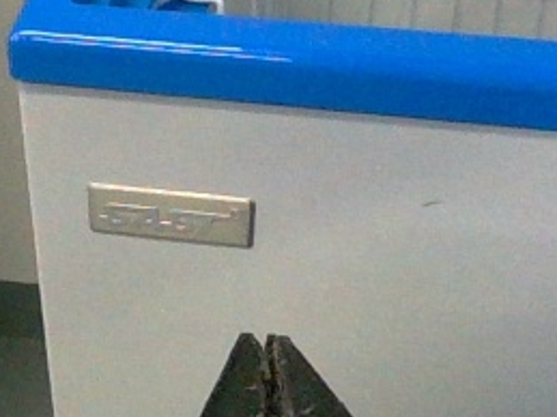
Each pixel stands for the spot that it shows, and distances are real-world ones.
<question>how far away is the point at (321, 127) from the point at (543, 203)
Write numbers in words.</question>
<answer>Nine centimetres</answer>
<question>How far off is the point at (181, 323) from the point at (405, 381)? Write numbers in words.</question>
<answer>Eleven centimetres</answer>
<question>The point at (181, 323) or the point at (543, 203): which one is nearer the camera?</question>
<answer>The point at (543, 203)</answer>
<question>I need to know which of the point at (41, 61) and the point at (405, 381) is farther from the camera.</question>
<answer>The point at (405, 381)</answer>
